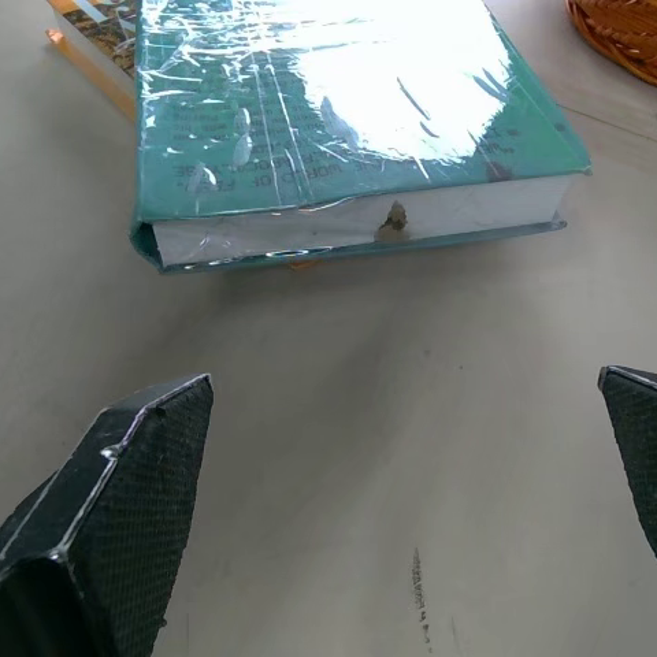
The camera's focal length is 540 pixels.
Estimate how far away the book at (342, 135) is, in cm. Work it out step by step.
True span ≈ 15.6 cm
Opposite edges: (138, 135), (575, 135)
Apparent span = 575 − 138 = 437 px
Distance = focal length × true span / apparent span = 540 × 15.6 / 437 = 19.3 cm
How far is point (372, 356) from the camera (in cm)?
19.4
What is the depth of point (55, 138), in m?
0.26
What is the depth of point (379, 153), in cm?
18.4
